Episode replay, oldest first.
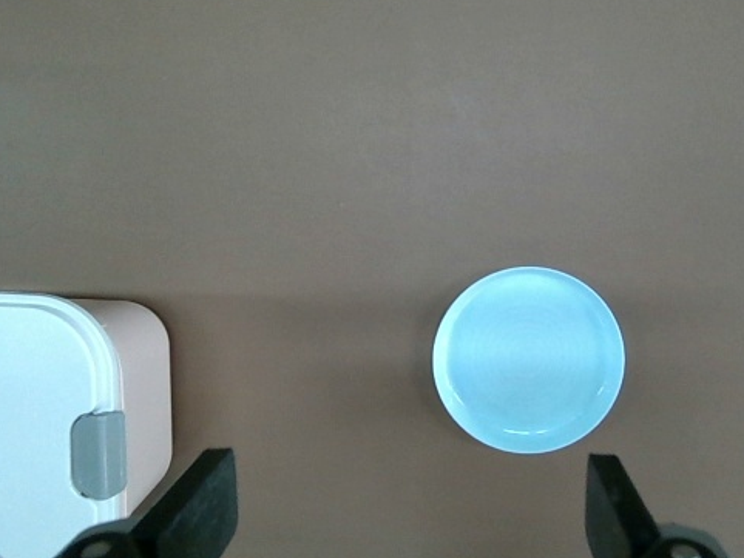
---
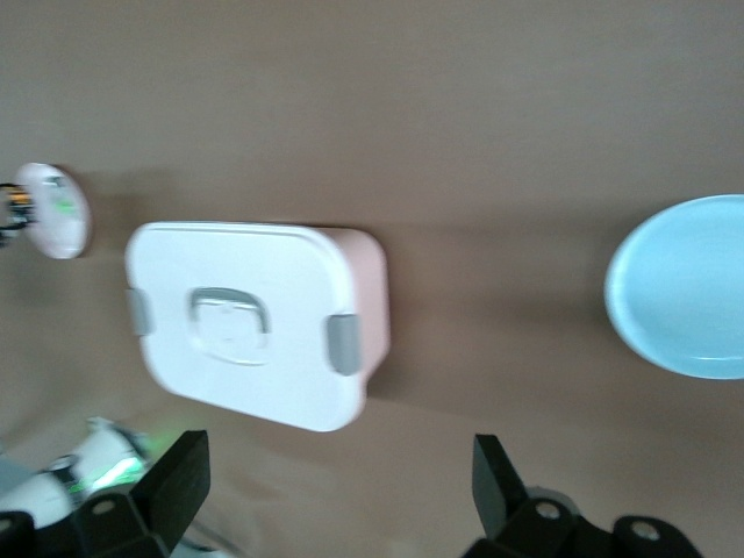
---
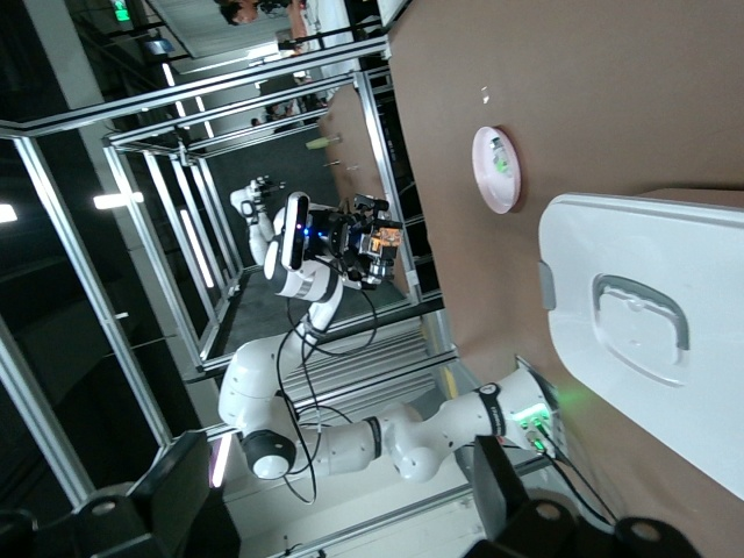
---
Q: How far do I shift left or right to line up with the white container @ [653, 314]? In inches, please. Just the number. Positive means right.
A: 10.4
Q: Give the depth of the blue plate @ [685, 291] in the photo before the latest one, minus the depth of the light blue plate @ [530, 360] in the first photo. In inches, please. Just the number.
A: -5.5
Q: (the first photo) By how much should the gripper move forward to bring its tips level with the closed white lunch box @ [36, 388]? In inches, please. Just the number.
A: 11.0
